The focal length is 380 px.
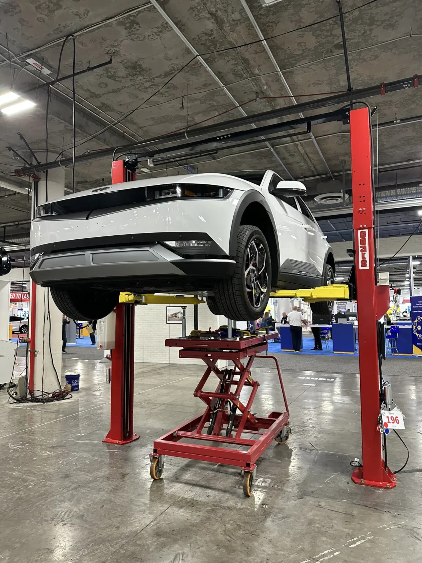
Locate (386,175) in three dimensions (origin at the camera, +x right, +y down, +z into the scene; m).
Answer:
(3.89, -2.36, 8.37)

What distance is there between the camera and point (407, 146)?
273 inches

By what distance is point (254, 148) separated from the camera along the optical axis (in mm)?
6840

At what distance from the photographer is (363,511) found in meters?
2.67

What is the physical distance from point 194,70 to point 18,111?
2.59m

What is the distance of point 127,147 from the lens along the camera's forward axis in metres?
5.59

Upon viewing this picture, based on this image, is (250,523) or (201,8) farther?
(201,8)

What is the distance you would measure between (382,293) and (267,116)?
267 centimetres

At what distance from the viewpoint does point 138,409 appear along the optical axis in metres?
5.59

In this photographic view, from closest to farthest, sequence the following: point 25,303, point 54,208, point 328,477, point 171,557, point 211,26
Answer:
point 171,557 → point 54,208 → point 328,477 → point 211,26 → point 25,303

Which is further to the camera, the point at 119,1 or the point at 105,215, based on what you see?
the point at 119,1

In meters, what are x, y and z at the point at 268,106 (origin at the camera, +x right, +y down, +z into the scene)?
(0.85, -2.59, 5.60)

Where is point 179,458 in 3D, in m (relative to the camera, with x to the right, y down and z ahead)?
(-0.31, 1.78, 3.79)

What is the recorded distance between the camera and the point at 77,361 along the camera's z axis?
37.1ft

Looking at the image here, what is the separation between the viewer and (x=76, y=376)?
707cm

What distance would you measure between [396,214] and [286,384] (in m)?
7.02

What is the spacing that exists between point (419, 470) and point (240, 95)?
490 cm

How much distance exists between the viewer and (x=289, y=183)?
3.31 meters

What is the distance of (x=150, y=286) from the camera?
3.03 meters

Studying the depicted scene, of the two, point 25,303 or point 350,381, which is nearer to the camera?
point 350,381

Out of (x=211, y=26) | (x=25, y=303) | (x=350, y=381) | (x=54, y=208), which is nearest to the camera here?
(x=54, y=208)

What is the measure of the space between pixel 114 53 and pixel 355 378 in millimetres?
7239

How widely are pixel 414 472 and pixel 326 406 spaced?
2347mm
